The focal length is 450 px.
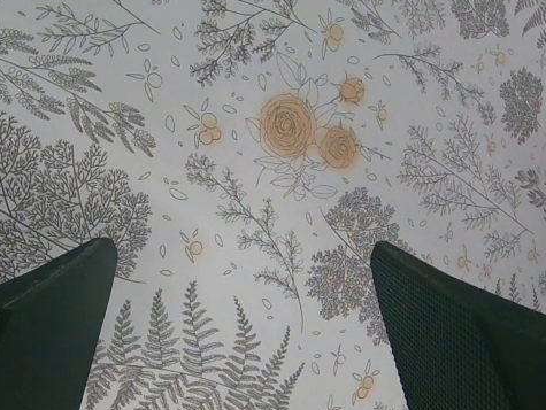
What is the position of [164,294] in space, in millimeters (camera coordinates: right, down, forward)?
(-59, 49, 245)

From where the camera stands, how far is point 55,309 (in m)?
0.10

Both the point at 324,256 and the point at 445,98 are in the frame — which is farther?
the point at 445,98

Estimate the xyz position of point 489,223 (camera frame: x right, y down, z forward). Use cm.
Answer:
(17.4, 1.5, 37.3)

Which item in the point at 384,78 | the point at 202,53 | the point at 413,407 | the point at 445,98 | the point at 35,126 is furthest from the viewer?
the point at 445,98

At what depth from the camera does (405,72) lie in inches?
12.65

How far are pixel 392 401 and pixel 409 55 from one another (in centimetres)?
24.8

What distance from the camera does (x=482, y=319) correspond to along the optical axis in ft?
0.28

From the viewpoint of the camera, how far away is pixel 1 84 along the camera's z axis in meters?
0.20

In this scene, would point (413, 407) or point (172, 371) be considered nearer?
point (413, 407)

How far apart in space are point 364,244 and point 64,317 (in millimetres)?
233

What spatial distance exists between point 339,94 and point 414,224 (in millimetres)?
111

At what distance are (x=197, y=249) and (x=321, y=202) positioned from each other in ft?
0.29

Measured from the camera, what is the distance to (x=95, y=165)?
0.732ft

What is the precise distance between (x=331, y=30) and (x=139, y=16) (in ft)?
0.40

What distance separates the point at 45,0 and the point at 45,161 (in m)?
0.08

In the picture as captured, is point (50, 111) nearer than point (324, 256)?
Yes

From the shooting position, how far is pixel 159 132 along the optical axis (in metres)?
0.24

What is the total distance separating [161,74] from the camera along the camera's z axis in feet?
0.78

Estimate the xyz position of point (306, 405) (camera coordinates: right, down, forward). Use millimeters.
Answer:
(21, 130, 295)

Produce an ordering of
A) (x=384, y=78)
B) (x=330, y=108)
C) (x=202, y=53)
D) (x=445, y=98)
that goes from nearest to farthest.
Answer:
(x=202, y=53) → (x=330, y=108) → (x=384, y=78) → (x=445, y=98)

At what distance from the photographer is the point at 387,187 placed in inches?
12.54

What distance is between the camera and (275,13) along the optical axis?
0.881 ft
